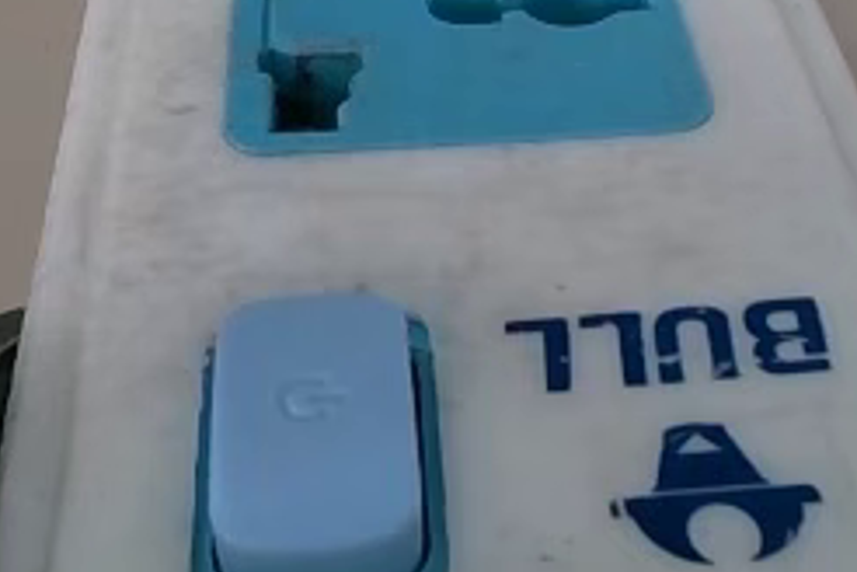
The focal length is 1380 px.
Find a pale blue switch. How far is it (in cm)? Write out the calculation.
Pixel: (315, 507)
Opposite edges: (207, 448), (419, 448)
Apparent size = 419 - 207 = 212 px
True size ~ 1.1 cm
Depth = focal length * true size / apparent size = 1380 * 1.1 / 212 = 7.2 cm
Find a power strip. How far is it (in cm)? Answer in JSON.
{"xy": [524, 524], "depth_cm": 6.9}
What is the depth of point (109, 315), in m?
0.080
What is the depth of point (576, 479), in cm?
7.1
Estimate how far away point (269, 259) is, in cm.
8.3
